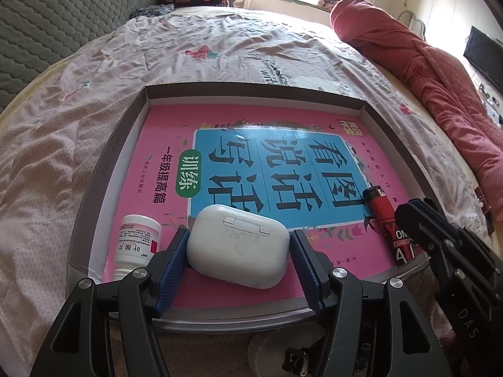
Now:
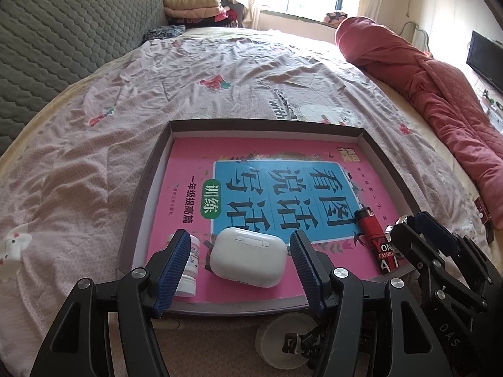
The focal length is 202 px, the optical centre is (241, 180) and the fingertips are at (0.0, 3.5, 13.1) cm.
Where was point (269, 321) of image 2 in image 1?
[266, 332]
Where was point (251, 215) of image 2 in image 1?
[240, 192]
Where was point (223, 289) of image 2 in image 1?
[205, 290]
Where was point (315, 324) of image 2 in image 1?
[323, 332]
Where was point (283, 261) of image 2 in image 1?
[285, 253]
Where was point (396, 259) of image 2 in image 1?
[412, 248]
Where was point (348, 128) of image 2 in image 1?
[349, 99]
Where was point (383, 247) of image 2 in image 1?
[397, 234]
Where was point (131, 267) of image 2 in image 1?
[91, 259]
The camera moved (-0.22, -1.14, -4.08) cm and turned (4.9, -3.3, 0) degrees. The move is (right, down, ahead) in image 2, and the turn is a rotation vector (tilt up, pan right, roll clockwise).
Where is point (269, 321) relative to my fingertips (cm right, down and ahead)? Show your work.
Same point in image 1: (266, 332)
Lens distortion: large, but it mostly cancels out here
With the camera's turn undone = (266, 332) rotated by (-4.9, 3.3, 0) degrees = (280, 363)
Parallax in y = 363 - 321 = 42 px
Pixels from centre = 363 - 180 = 183 px
Depth = (focal length · move down - pixels from centre · move ahead) / parallax = (202 · (-1.14) - 183 · (-4.08)) / 42 = (-230.28 - (-746.64)) / 42 = 516.36 / 42 = 12.3 cm
Right of the camera ≈ 2.0 cm
Down from the camera ≈ 10.5 cm
From the fingertips = (right, down, depth) - fingertips = (2.0, 10.5, 12.3) - (0.0, 3.5, 13.1) = (2.0, 7.0, -0.8) cm
Would closing now pinch that exact spot? no
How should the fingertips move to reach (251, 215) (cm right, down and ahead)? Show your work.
Same point in image 1: (240, 192)
Lens distortion: small
With the camera's turn undone = (240, 192) rotated by (-4.9, 3.3, 0) degrees = (252, 210)
Parallax in y = 210 - 215 = -5 px, too small to triangulate
Depth ≈ 19.3 cm
Right of the camera = (x - centre x) · depth / focal length = (251 - 241) · 19.3 / 202 = 1.0 cm
Down from the camera = (y - centre y) · depth / focal length = (215 - 180) · 19.3 / 202 = 3.3 cm
From the fingertips = (right, down, depth) - fingertips = (1.0, 3.3, 19.3) - (0.0, 3.5, 13.1) = (1.0, -0.2, 6.2) cm
Would closing now pinch that exact spot? no
